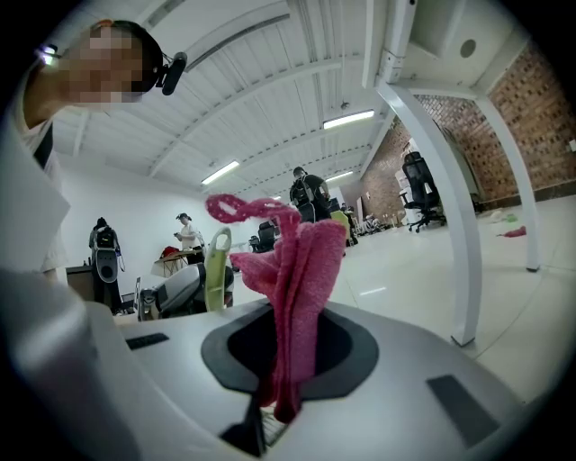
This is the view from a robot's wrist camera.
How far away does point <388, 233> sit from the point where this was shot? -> 267.5 cm
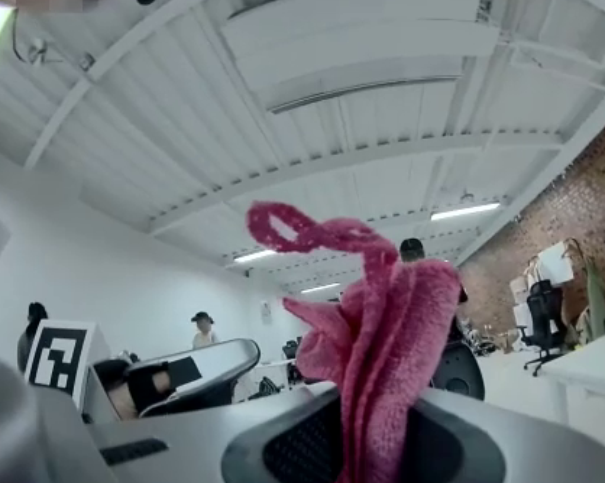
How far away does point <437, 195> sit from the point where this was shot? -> 311.3 cm
